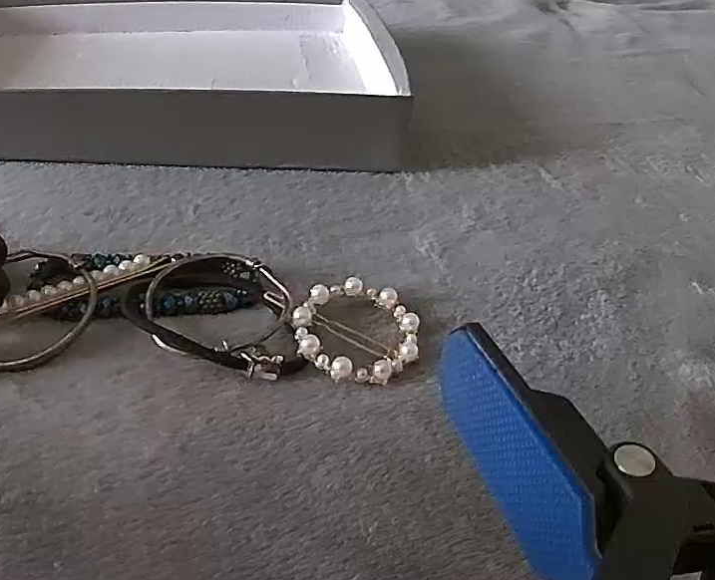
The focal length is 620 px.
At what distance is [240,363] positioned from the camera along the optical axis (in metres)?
0.17

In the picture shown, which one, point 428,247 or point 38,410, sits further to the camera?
point 428,247

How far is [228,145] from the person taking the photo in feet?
0.82

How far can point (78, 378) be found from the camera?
0.16 metres

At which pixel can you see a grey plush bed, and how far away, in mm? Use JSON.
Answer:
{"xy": [595, 231], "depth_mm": 249}

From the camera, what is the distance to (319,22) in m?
0.40

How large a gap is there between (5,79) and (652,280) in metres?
0.36

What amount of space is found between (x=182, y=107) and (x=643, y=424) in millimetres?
208

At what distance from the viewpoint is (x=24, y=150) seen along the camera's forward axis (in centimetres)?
23.7

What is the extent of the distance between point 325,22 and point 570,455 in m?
0.38

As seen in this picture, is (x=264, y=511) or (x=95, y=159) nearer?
(x=264, y=511)

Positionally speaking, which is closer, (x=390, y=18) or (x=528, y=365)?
(x=528, y=365)

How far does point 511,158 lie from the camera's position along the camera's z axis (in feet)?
0.96

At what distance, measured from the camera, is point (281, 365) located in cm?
17.6

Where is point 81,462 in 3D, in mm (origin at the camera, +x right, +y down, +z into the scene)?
(-66, 46, 140)

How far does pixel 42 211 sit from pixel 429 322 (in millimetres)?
153

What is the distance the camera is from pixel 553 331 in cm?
19.9

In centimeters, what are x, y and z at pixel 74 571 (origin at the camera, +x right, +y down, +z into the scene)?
(-5.8, 6.7, 11.8)
